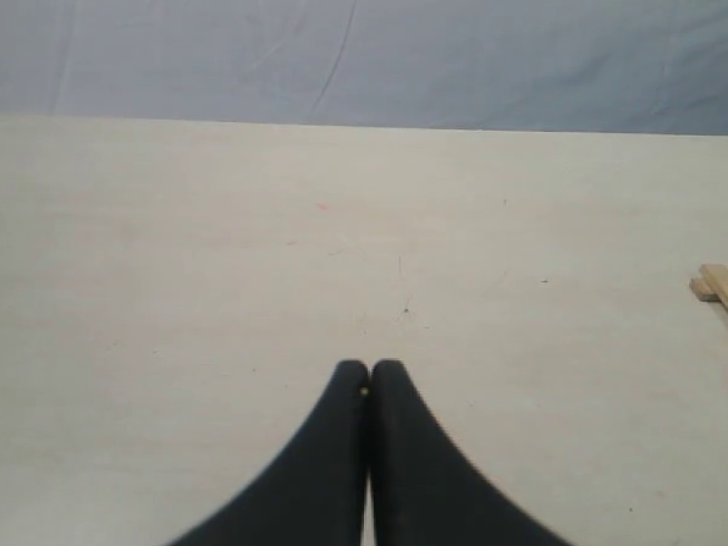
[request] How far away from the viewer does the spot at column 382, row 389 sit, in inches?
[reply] Roughly 4.0 in.
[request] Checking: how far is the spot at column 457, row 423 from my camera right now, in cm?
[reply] 31.3 cm or so.
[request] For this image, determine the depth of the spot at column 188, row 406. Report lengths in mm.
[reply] It's roughly 319 mm from the lens.
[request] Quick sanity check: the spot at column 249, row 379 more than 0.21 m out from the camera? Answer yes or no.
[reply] yes
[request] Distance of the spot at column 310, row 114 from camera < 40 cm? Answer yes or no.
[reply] no
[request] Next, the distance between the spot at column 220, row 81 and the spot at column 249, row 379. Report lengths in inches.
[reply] They're about 17.7 in apart.
